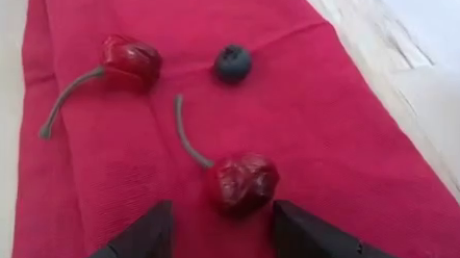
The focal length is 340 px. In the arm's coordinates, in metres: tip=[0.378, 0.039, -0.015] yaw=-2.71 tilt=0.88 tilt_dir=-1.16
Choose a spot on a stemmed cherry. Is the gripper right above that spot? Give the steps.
Stemmed cherry: pixel (241, 182)
Spot straight below the gripper: (223, 211)
Gap right in the image ~ 0.005 m
Gap up in the image ~ 0.006 m
Image right, in the arm's axes = (cos(yaw), sin(yaw)) = (cos(-2.71), sin(-2.71)) = (-0.908, -0.418)
Image up, in the arm's axes = (-sin(yaw), cos(yaw)) = (0.418, -0.908)
Move = gap right * image right + gap up * image up = 0.005 * (-0.908, -0.418) + 0.006 * (0.418, -0.908) = (-0.002, -0.008) m
Goal = tip + move = (0.378, 0.039) + (-0.002, -0.008) = (0.376, 0.031) m
Distance to move = sqrt((-0.002)**2 + (-0.008)**2) = 0.008 m
Lined up (within 0.02 m)? 0.008 < 0.02, so yes
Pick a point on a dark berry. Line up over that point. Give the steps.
Dark berry: pixel (232, 63)
Spot straight below the gripper: (223, 211)
Gap right in the image ~ 0.006 m
Gap up in the image ~ 0.060 m
Image right, in the arm's axes = (cos(yaw), sin(yaw)) = (cos(-2.71), sin(-2.71)) = (-0.908, -0.418)
Image up, in the arm's axes = (-sin(yaw), cos(yaw)) = (0.418, -0.908)
Move = gap right * image right + gap up * image up = 0.006 * (-0.908, -0.418) + 0.060 * (0.418, -0.908) = (0.020, -0.057) m
Goal = tip + move = (0.378, 0.039) + (0.020, -0.057) = (0.398, -0.018) m
Distance to move = sqrt(0.020**2 + (-0.057)**2) = 0.060 m
Lined up already (within 0.02 m)? 0.060 >= 0.02, so no
